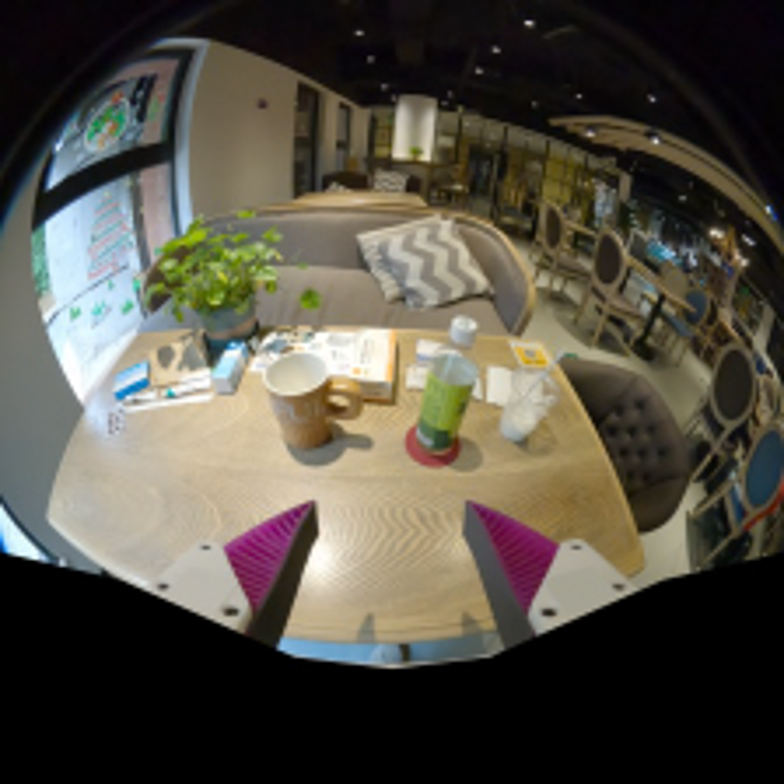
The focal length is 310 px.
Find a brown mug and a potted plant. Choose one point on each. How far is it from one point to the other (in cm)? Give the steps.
Brown mug: pixel (302, 397), depth ≈ 37.0 cm
Potted plant: pixel (218, 271), depth ≈ 47.0 cm
Gap in the image plane ≈ 31.4 cm
Depth gap = 47.0 - 37.0 = 10.0 cm
Straight-line distance = √(gap in the image plane² + depth gap²) = √(31.4² + 10.0²) = 33.0 cm
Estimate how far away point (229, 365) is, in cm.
52.2
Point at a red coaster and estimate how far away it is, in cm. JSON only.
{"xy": [435, 460], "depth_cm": 46.5}
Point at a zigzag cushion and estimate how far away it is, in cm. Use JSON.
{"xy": [421, 257], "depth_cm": 122.0}
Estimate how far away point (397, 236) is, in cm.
126.2
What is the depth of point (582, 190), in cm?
435.3
